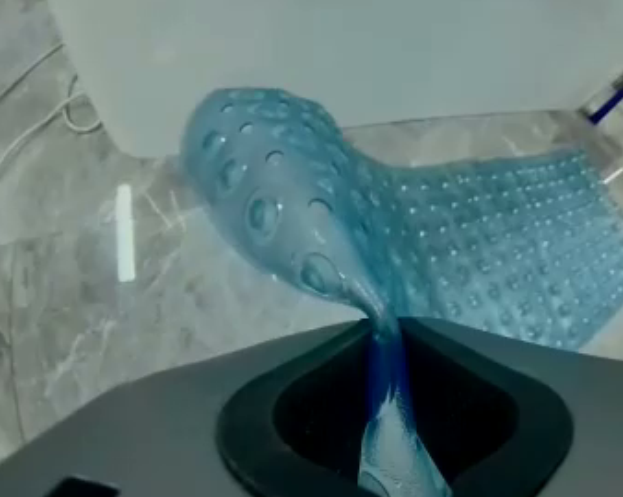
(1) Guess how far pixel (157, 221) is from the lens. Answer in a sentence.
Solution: Pixel (157, 221) sits about 36.4 centimeters away.
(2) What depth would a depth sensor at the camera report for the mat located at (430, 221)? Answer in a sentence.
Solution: It's about 39.6 centimeters away.
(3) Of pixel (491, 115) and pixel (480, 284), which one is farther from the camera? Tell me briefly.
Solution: Probably pixel (491, 115).
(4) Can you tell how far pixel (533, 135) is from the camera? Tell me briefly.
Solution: 50.9 centimeters.
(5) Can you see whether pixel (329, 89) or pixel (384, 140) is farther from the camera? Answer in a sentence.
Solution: Pixel (384, 140) is the farther one.
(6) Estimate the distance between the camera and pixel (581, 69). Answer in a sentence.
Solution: It's 40.1 centimeters away.
